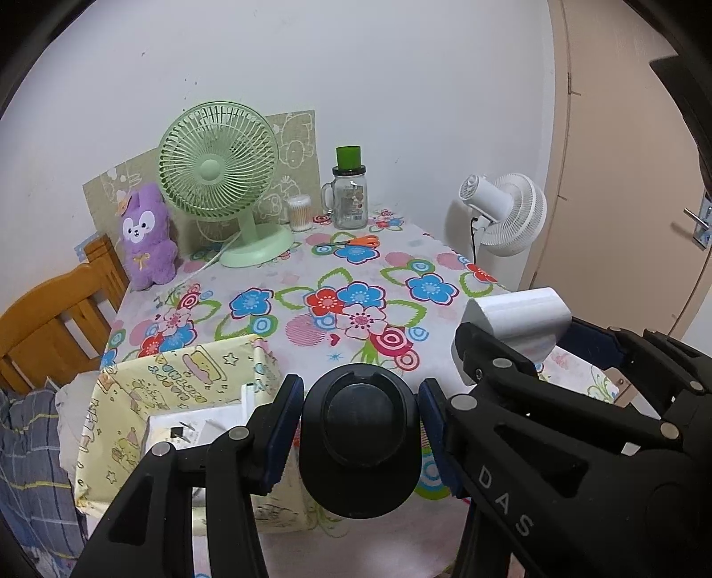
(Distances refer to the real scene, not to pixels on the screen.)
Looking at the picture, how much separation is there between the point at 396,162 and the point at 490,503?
2.608ft

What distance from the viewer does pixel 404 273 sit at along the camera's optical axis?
17.96 inches

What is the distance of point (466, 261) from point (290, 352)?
0.36 meters

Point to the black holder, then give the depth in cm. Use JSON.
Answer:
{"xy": [360, 445], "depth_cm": 9.8}

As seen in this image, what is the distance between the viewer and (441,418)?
0.08 metres

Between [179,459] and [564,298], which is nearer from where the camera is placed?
[179,459]

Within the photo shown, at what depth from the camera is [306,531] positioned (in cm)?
17.6

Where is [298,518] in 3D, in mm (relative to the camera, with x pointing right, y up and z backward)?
(-42, -142, -146)

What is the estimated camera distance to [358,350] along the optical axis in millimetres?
335

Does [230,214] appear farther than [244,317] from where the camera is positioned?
Yes

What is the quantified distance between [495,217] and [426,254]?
409mm

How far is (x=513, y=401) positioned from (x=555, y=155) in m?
1.32

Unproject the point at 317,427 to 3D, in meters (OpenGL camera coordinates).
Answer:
(-0.017, -0.047, -0.104)

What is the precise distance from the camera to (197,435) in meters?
0.19

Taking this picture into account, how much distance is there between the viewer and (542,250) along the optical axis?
3.661ft

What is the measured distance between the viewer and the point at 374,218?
25.64 inches

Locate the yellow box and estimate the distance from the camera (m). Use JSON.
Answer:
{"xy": [178, 391], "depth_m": 0.227}

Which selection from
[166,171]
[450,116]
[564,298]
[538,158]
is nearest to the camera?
[166,171]

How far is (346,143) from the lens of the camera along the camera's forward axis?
599 mm
